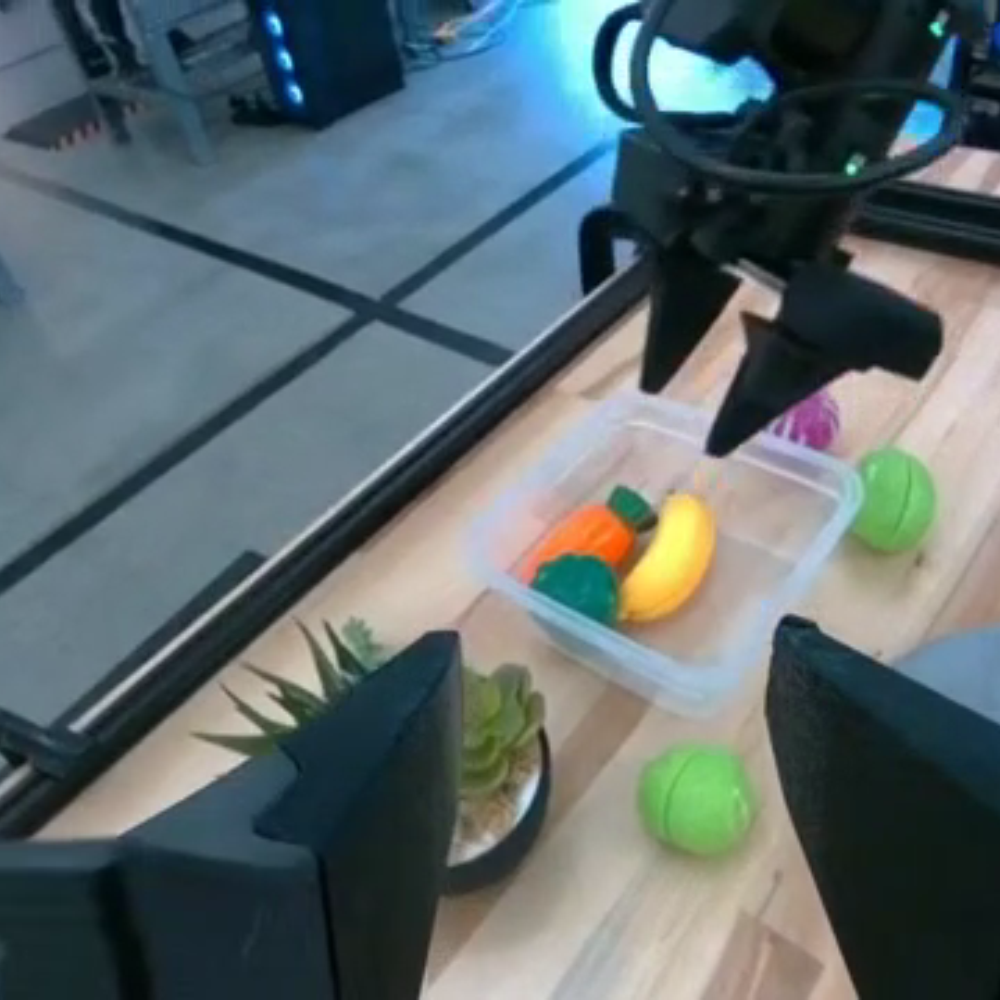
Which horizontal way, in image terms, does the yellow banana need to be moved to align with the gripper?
left
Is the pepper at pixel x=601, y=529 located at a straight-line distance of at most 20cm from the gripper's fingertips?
no
